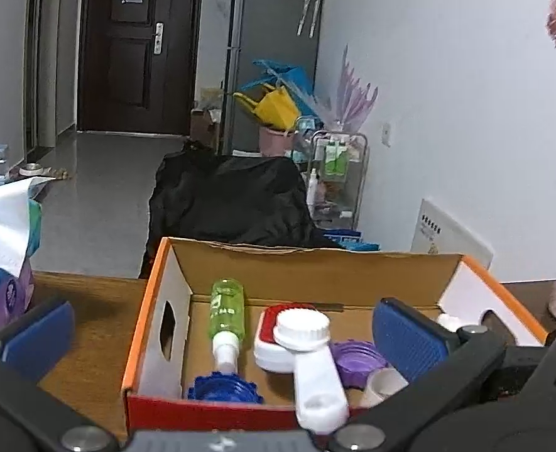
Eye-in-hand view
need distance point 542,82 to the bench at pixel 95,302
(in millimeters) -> 998 millimeters
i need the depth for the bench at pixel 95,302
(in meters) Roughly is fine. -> 0.44 meters
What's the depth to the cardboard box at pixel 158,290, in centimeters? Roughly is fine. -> 37 centimeters
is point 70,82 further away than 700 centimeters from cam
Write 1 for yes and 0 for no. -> 0
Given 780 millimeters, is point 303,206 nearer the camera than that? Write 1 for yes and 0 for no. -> 0
